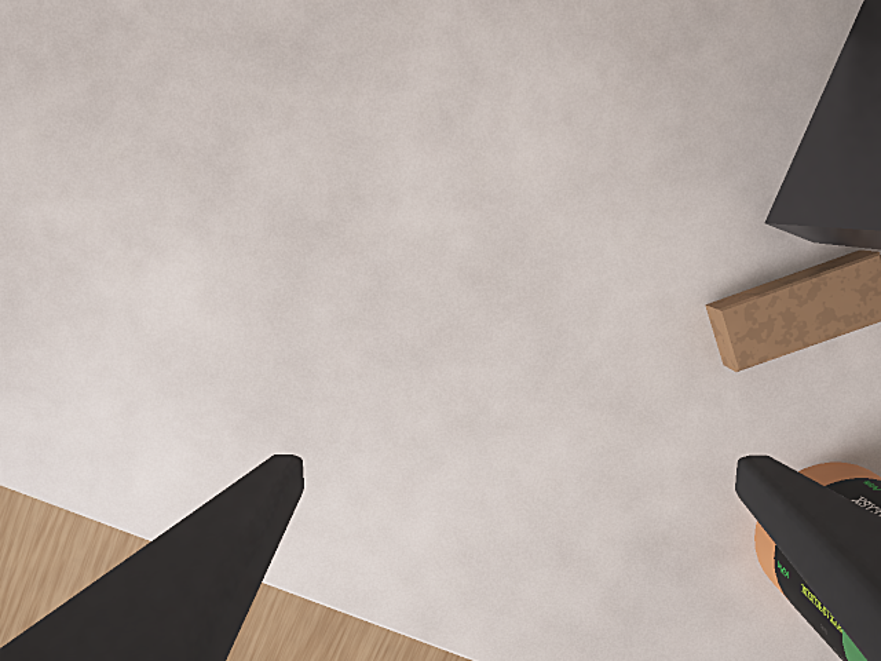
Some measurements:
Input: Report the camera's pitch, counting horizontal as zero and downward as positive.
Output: 80 degrees
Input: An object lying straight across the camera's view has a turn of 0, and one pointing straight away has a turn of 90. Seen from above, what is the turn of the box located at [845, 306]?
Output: 20 degrees
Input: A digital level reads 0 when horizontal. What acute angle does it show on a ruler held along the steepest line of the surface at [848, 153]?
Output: 90 degrees
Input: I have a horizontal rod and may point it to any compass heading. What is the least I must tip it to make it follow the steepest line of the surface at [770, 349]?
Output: 1 degree
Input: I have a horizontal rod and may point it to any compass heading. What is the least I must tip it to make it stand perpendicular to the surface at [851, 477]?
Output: 1 degree
